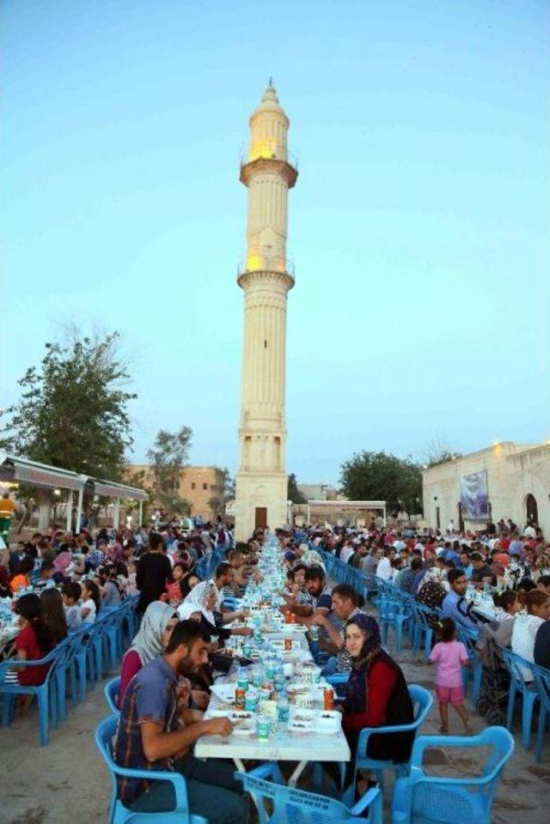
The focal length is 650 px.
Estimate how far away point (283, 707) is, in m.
3.848
